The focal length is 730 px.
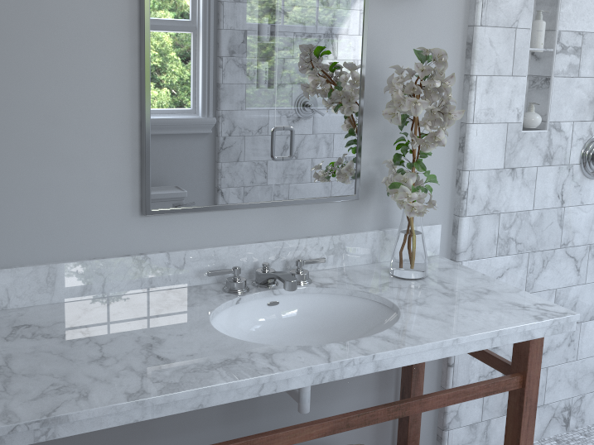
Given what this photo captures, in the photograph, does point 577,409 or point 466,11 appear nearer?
point 466,11

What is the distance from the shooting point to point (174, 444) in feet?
7.42

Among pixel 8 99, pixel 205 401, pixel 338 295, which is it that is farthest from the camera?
pixel 338 295

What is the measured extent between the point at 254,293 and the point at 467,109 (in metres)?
0.97

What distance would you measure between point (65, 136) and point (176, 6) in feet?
1.47

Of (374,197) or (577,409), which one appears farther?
(577,409)

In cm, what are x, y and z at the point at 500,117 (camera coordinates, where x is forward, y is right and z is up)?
(520, 146, 75)

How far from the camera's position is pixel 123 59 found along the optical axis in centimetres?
193

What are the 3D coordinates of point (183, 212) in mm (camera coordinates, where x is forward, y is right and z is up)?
(2073, -320, 30)

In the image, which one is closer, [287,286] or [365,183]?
[287,286]

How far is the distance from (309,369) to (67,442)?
86cm

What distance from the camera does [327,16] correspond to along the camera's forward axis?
2145 mm

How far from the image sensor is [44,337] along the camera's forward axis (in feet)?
5.76

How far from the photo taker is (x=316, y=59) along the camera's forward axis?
85.1 inches

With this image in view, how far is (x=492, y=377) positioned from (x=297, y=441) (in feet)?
11.0

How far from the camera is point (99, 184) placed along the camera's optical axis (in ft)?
6.48

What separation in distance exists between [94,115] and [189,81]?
0.89 feet

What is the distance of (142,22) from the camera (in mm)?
1911

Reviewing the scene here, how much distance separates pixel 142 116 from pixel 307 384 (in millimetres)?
850

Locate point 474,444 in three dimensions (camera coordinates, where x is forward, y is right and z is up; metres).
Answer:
(4.89, 1.17, -1.46)

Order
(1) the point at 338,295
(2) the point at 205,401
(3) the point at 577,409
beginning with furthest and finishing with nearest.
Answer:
(3) the point at 577,409 > (1) the point at 338,295 > (2) the point at 205,401

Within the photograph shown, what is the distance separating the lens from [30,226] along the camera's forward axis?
1918 millimetres

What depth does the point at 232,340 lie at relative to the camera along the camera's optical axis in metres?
1.77
